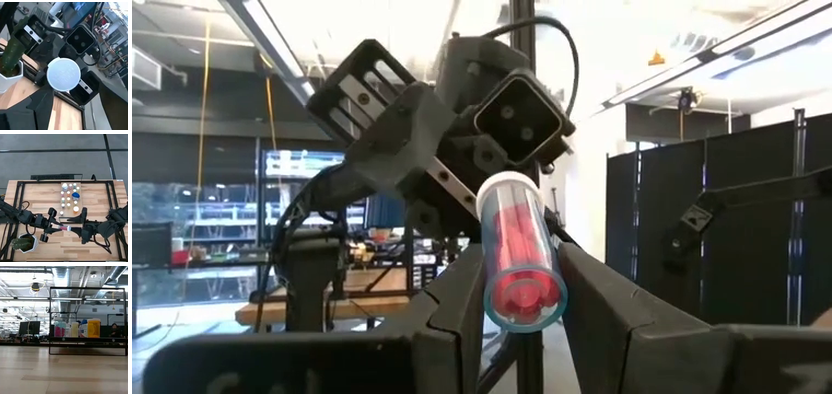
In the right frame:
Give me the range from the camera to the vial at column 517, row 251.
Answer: 9.6 cm
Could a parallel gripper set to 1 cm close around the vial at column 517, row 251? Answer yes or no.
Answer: No
